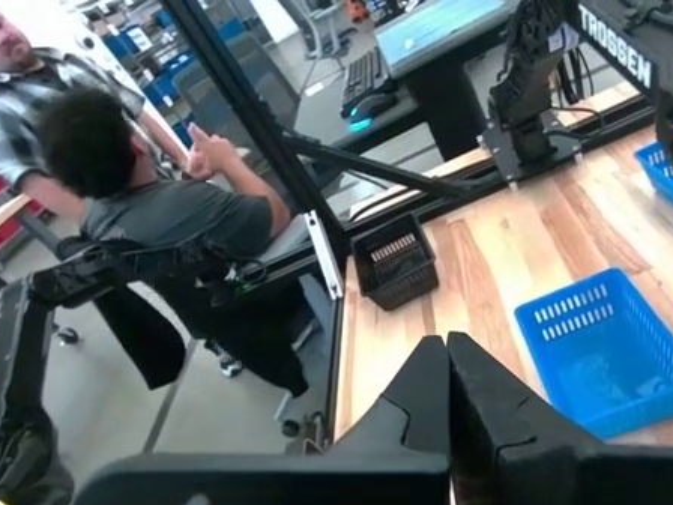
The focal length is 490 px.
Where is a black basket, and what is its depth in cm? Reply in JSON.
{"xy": [394, 253], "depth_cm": 81.4}
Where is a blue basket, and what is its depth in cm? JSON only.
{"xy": [621, 376], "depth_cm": 46.1}
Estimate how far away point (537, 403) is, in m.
0.071
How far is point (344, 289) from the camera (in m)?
0.816
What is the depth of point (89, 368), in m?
3.225
